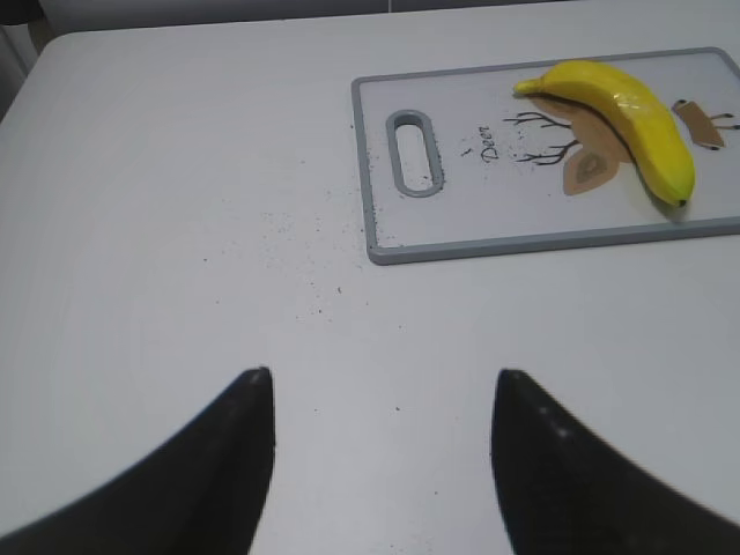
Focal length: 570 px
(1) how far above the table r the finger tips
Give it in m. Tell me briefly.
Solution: The drop is 0.214 m.
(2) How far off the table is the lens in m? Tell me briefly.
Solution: It's 0.328 m up.
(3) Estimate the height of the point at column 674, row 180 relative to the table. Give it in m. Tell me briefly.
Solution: Its height is 0.031 m.
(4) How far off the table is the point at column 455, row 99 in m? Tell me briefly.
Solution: Its height is 0.000 m.
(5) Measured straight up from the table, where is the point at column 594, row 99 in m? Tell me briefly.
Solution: It's 0.021 m up.
